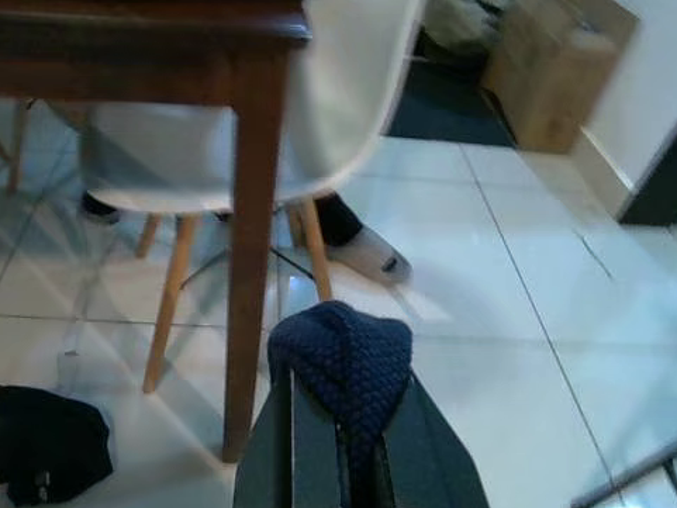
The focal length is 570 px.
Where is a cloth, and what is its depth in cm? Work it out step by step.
Pixel: (31, 439)
Endpoints: (15, 504), (21, 387)
Span in the image = √((21 − 15)² + (504 − 387)²) = 117 px
True span ≈ 17.3 cm
Distance = focal length × true span / span in the image = 570 × 17.3 / 117 = 84.3 cm
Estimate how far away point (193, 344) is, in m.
1.061
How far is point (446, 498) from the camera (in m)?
0.072
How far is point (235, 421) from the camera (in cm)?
87.7
